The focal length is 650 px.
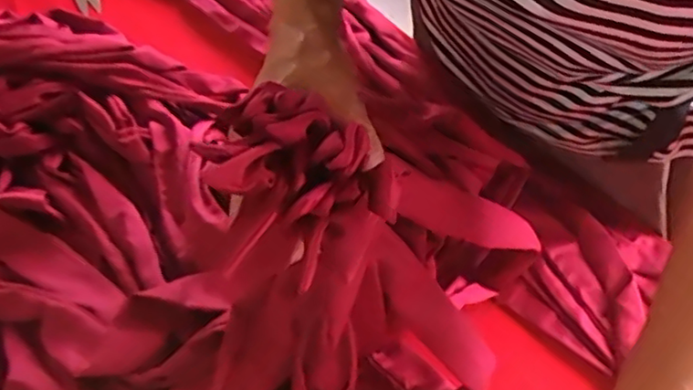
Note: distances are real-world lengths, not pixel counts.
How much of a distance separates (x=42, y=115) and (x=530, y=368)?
0.436 meters

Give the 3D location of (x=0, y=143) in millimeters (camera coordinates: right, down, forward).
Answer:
(-275, -41, 536)

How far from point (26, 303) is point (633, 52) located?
411 millimetres

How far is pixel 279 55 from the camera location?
358 mm

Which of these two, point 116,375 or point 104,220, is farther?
point 104,220

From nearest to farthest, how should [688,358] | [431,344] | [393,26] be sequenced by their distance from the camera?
[688,358] < [431,344] < [393,26]

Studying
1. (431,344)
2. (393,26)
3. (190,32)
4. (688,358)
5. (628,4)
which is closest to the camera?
(628,4)

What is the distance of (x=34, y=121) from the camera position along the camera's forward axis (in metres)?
0.541

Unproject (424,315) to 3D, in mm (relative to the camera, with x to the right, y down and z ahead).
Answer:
(50, 77, 415)

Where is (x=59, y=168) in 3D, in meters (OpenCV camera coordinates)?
(-0.229, -0.022, 0.536)

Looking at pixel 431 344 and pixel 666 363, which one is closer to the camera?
pixel 666 363

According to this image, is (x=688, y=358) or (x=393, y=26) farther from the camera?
(x=393, y=26)

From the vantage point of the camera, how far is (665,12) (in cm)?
24.7

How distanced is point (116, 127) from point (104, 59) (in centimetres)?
8.6

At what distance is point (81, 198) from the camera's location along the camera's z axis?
51.2 cm

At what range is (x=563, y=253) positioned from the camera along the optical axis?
20.23 inches

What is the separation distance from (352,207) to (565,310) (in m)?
0.225

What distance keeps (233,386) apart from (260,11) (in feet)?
1.356

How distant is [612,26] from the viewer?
0.881 feet

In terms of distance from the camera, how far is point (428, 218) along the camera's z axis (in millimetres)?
394

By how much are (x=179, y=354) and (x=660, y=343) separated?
29.0 centimetres

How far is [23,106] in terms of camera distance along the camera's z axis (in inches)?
21.68

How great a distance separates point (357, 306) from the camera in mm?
384
